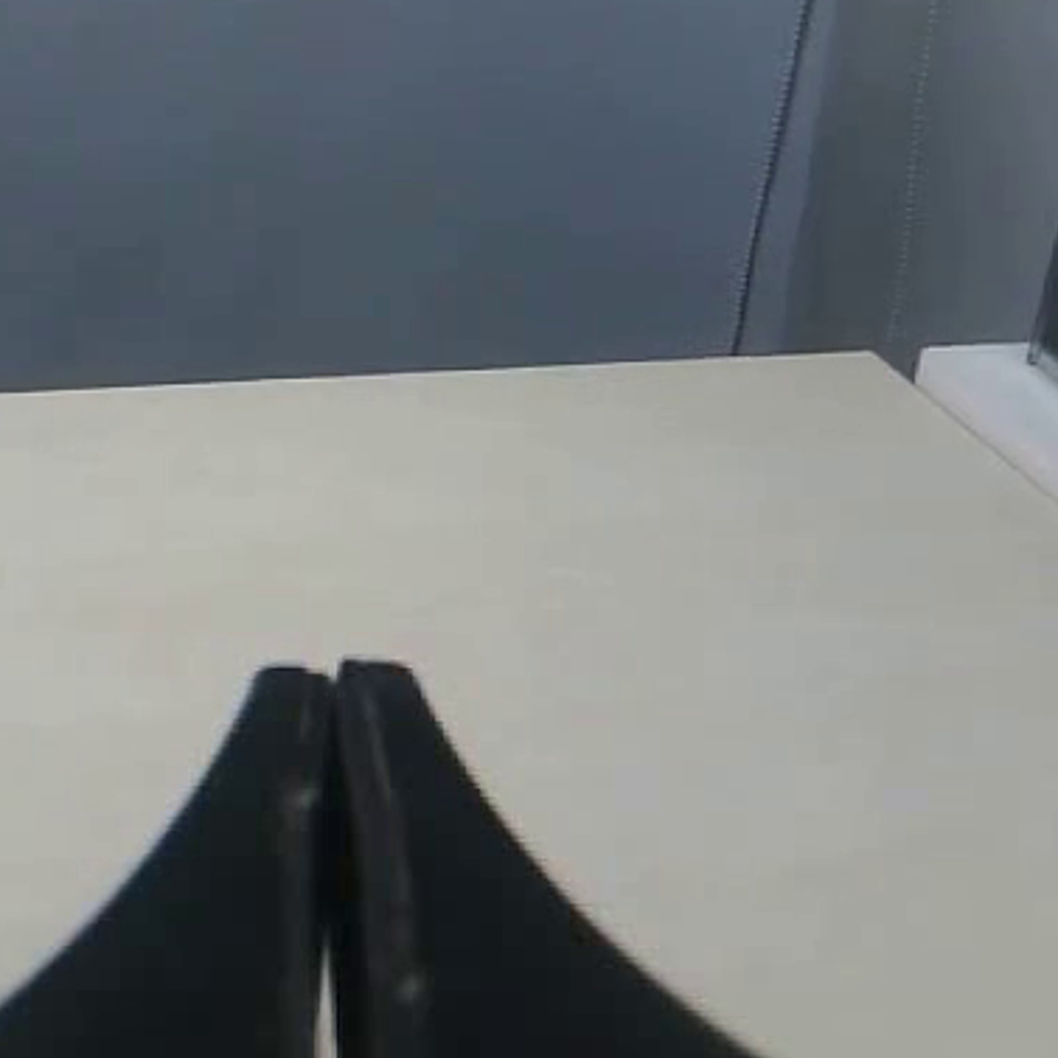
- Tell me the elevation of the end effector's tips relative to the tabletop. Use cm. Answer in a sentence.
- The tool tip's height over the tabletop is 21.2 cm.
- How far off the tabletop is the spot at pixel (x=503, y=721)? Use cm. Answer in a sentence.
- The spot at pixel (x=503, y=721) is 0.0 cm above the tabletop.
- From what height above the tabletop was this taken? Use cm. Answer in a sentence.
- The camera is 29.2 cm above the tabletop.
